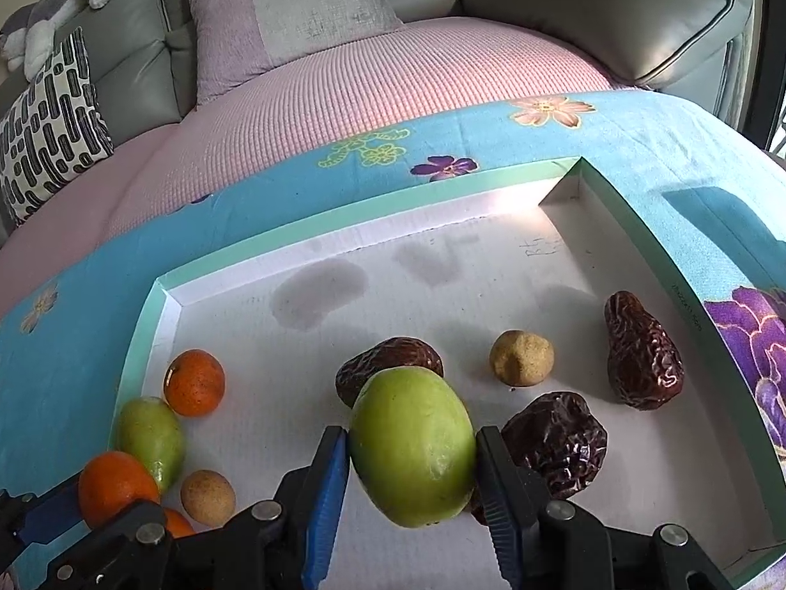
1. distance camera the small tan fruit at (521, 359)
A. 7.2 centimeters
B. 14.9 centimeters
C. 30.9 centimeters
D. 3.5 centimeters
B
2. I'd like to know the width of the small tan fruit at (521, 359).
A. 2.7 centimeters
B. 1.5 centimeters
A
